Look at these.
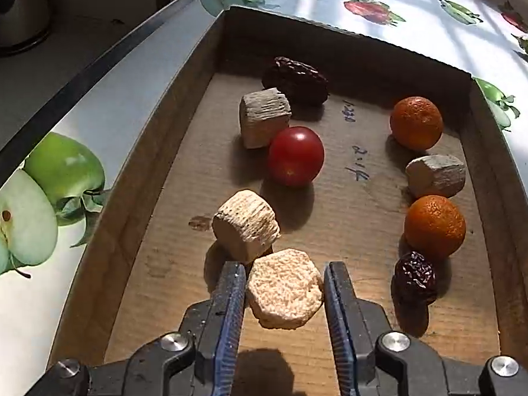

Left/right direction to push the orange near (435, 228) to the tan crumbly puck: left.
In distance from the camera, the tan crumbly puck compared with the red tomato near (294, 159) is closer.
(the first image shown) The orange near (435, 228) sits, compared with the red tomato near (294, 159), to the right in the photo.
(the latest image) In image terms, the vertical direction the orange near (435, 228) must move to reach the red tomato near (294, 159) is up.
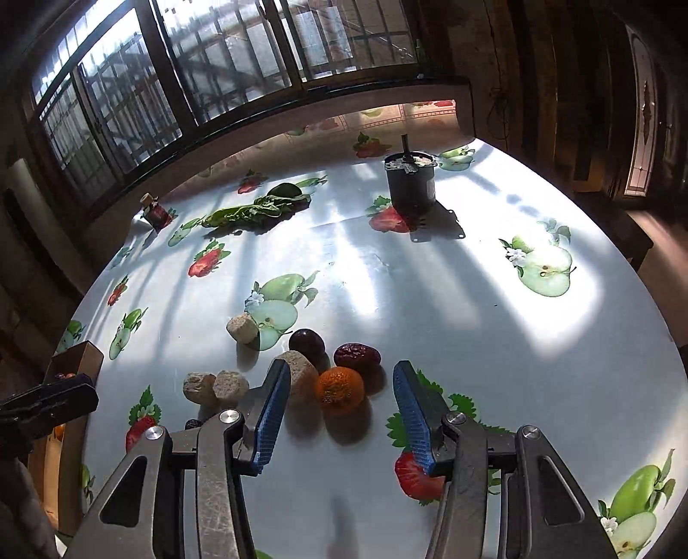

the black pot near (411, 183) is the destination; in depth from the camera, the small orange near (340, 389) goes farther
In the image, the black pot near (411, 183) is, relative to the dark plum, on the right.
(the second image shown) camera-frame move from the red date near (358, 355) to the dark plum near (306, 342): 0.036m to the left, 0.006m up and 0.016m forward
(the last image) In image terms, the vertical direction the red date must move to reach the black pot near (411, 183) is up.
